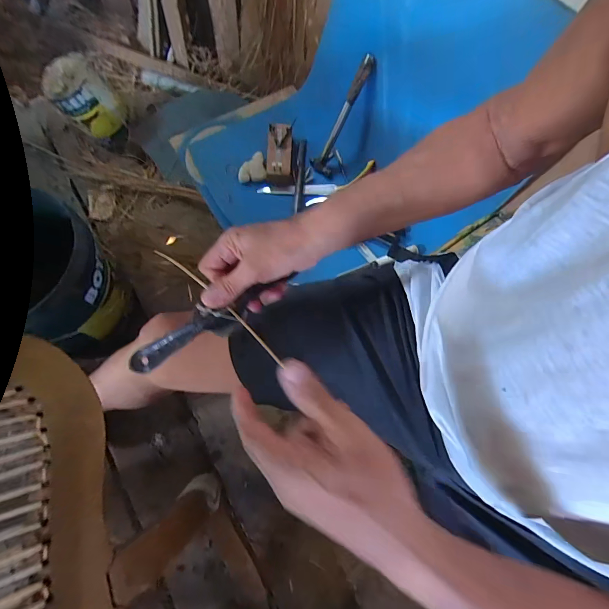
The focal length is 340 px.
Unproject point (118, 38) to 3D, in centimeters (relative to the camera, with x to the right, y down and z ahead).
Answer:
(-78.1, -111.5, 141.7)

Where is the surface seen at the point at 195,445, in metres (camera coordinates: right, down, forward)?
(-0.256, 0.333, 0.796)

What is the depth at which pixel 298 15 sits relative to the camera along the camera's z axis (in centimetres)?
84.1

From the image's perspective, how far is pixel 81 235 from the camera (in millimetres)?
639

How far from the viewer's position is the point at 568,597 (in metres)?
0.211

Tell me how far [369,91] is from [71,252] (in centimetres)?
66.8

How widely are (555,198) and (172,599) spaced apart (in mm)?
894

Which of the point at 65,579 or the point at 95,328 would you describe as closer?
the point at 65,579

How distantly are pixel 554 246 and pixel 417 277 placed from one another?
0.203 metres

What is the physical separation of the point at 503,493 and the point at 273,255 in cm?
27.9

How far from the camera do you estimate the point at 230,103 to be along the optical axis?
42.75 inches

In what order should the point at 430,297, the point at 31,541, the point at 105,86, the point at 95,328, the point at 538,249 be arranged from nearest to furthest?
the point at 538,249, the point at 31,541, the point at 430,297, the point at 95,328, the point at 105,86

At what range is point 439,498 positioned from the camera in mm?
359

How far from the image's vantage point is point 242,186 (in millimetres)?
768

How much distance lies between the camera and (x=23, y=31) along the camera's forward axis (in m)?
1.396

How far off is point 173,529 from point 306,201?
0.642 m

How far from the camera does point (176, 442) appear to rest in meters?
0.786

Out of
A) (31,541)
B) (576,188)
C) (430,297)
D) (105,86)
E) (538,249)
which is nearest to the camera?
(576,188)

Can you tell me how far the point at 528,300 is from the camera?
22.1 cm

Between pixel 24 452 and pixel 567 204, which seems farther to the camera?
pixel 24 452

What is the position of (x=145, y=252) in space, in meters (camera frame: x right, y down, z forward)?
(-0.413, -0.136, 0.880)

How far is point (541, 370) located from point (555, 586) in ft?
0.462

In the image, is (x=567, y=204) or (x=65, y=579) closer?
(x=567, y=204)
